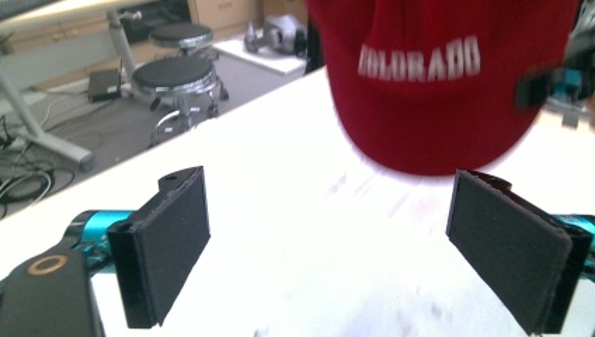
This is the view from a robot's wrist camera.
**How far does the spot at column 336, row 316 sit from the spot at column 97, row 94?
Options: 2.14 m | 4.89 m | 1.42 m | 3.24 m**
2.14 m

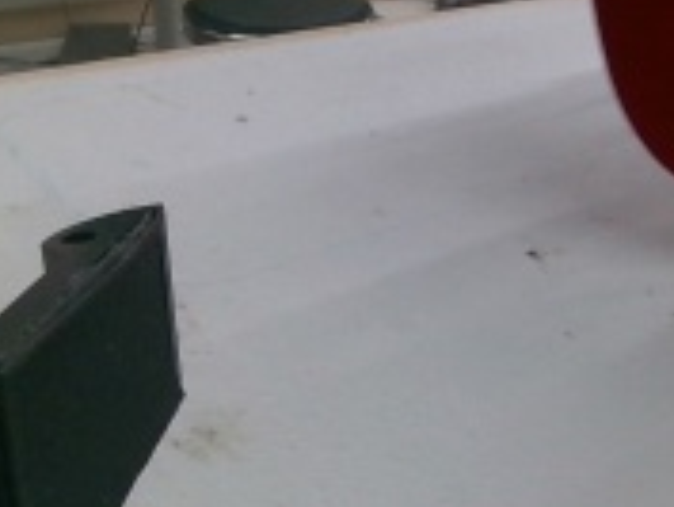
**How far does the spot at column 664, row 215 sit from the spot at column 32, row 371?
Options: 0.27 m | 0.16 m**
0.27 m

